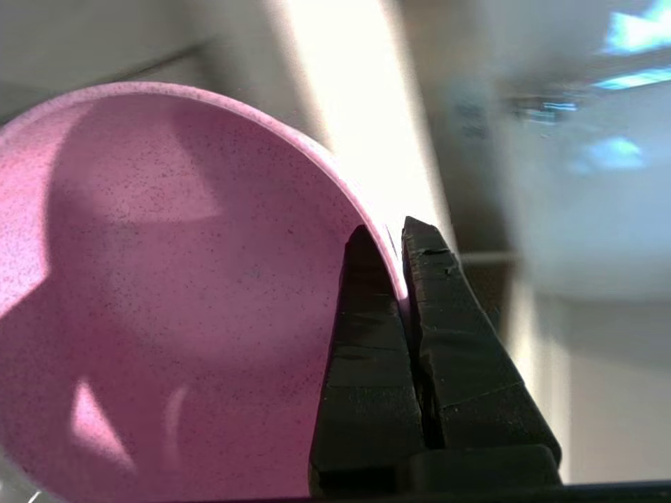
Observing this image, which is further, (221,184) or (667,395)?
(667,395)

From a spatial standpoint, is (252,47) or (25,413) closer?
(25,413)

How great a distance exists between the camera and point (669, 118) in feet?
2.498

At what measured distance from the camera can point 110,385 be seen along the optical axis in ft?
0.405

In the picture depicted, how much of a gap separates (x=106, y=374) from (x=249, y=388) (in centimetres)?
3.8

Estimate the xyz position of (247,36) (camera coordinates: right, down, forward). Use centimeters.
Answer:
(-4.4, -10.6, 22.8)

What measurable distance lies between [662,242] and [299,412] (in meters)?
1.012

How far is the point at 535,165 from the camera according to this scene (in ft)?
2.926

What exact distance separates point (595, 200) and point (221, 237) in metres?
0.950

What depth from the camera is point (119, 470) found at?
0.114 metres

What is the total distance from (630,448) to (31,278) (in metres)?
0.720

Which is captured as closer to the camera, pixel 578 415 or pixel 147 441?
pixel 147 441

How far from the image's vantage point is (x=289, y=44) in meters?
0.237

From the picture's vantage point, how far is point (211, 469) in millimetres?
118

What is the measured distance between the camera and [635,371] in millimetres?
690

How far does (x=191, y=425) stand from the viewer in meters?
0.124

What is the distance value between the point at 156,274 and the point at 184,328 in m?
0.018

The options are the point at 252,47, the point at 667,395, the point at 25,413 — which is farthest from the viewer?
the point at 667,395

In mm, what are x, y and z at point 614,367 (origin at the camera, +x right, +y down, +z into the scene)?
(450, 188, 707)

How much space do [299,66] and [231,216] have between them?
154 millimetres

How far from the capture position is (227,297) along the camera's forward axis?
0.434 feet

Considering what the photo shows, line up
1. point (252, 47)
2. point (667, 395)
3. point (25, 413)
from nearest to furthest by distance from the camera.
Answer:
point (25, 413)
point (252, 47)
point (667, 395)

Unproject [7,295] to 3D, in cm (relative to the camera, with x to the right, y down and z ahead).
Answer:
(-7.9, 1.1, 11.4)
